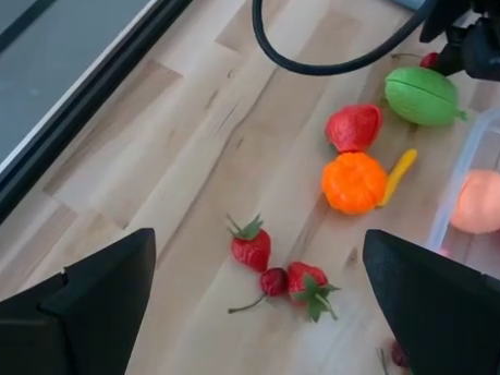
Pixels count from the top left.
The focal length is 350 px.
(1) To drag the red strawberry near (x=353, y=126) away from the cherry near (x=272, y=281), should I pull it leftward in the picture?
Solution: no
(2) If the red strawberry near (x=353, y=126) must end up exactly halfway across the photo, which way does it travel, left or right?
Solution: left
